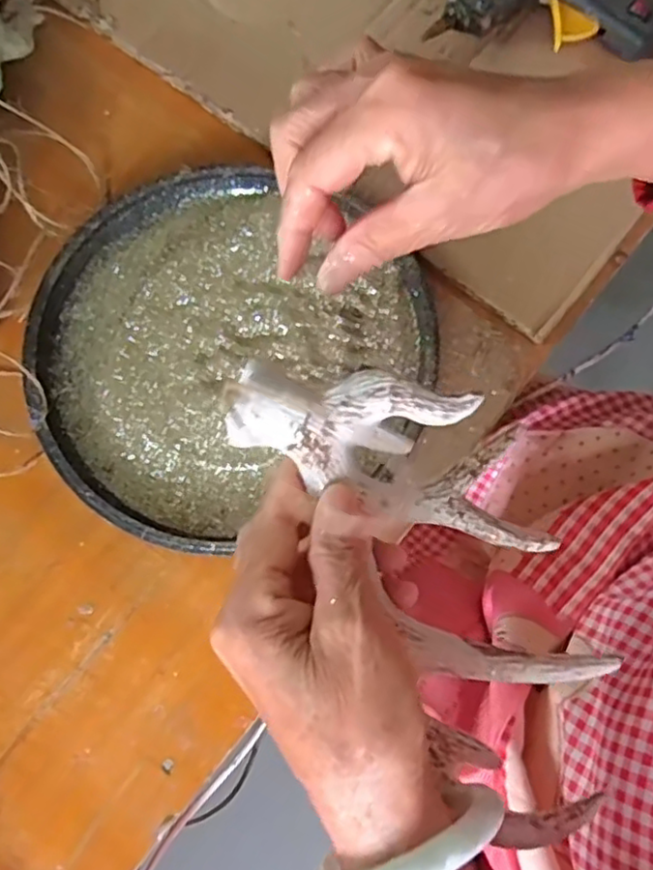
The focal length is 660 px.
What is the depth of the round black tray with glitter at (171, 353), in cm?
38.1
